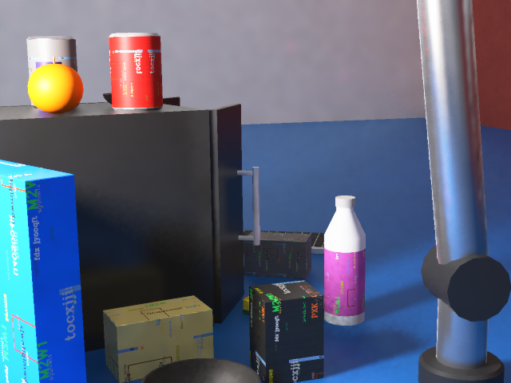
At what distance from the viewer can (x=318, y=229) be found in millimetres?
1714

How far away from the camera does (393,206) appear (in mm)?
1967

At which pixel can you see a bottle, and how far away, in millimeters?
[344, 266], 1080 millimeters

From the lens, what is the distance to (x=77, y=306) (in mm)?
770

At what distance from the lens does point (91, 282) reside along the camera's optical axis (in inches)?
39.38

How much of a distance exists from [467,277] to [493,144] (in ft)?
8.692

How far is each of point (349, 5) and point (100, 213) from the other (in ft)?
12.474

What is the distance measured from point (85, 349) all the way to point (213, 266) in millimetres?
220

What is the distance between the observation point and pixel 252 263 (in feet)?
4.429

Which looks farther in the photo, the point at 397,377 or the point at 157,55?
the point at 157,55

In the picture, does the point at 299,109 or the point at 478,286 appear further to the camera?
the point at 299,109

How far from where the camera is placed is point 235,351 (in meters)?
1.007

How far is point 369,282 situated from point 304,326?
435mm

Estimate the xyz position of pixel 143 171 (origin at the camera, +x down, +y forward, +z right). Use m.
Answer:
(-0.028, 1.011, -0.157)

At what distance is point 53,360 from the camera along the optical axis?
75.7 centimetres

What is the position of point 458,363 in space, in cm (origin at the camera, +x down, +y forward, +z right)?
(20.4, 85.7, 24.0)

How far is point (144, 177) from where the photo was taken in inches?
39.90

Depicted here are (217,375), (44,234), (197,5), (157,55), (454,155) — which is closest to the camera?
(44,234)
